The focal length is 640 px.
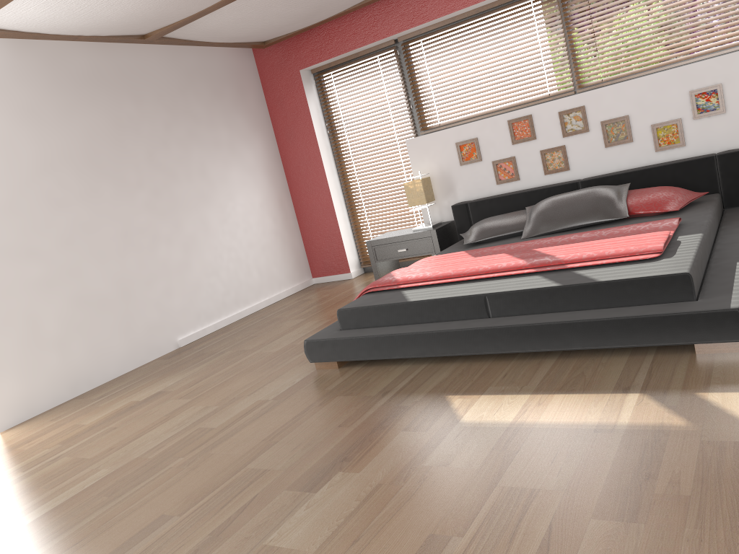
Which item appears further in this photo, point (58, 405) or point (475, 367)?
point (58, 405)

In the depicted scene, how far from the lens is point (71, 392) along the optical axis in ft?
14.5

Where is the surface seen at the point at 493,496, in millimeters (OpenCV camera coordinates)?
(376, 664, 1935)

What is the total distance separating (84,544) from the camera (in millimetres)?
2272

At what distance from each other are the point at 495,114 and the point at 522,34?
665mm

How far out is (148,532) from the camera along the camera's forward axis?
2.24 m

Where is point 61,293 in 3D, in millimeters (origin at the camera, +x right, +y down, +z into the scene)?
(-2140, 118, 4449)

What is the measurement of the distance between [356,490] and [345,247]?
4.42m

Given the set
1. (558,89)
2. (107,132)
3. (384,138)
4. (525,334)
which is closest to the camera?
(525,334)

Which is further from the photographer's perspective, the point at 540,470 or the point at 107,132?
the point at 107,132

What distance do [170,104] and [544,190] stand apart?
3193mm

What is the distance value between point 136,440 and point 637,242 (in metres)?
2.72

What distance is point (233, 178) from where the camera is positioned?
19.6ft

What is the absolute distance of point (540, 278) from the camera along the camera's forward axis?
318cm

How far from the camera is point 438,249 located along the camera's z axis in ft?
17.4

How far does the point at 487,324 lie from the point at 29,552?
2.09 m

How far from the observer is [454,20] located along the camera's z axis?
17.9 ft

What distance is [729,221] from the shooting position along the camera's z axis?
3.99 m

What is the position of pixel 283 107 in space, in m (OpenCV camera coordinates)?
(-0.86, -1.69, 6.39)

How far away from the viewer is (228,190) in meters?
5.90

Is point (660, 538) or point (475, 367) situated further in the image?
point (475, 367)

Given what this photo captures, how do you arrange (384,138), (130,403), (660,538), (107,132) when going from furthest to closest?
(384,138)
(107,132)
(130,403)
(660,538)

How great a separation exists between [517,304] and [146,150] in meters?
3.48
